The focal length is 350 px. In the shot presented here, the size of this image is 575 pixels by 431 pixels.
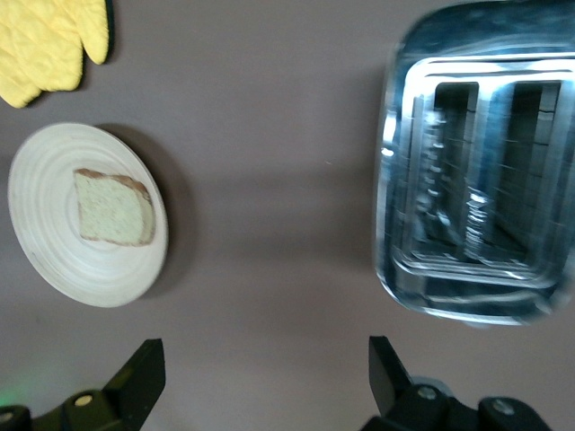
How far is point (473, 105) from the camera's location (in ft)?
0.874

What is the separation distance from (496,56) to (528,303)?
19.1cm

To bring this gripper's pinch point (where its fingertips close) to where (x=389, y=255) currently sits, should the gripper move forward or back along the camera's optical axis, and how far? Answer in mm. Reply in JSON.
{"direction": "forward", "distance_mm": 137}

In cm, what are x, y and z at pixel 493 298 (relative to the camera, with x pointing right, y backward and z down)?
(16.6, -28.1, 6.7)

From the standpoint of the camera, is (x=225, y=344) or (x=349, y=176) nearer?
(x=349, y=176)

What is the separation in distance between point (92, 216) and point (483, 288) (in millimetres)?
573

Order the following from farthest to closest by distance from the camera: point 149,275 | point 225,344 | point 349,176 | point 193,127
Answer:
point 225,344
point 149,275
point 193,127
point 349,176

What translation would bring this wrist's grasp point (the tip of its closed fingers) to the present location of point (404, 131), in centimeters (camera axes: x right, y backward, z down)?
(10.1, -10.8, -12.7)

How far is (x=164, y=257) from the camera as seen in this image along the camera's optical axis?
1.907 ft

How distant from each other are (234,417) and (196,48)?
61.9 cm

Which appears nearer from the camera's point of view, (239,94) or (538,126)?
(538,126)

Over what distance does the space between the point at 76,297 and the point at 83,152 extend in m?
0.261

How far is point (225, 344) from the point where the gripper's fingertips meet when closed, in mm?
467

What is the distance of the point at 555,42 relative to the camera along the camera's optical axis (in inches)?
9.08

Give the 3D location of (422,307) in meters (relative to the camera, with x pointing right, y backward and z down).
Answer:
(0.116, -0.302, 0.079)

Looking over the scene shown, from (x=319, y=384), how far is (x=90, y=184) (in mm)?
494

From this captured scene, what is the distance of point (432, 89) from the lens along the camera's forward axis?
0.260 metres

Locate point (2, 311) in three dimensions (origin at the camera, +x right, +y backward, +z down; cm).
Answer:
(-60.2, -72.2, 19.8)

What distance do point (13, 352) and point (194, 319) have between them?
0.471 meters

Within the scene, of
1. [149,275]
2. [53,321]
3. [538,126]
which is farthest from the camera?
[53,321]

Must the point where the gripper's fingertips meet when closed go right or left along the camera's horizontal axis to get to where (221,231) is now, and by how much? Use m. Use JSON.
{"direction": "left", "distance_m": 0.095}

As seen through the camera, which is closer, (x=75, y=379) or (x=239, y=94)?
(x=239, y=94)

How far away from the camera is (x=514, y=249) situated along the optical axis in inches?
11.77

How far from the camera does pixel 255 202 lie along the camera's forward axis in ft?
1.688

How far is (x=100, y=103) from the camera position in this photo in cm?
54.4

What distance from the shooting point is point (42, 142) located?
54.3 cm

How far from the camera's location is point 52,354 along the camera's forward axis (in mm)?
715
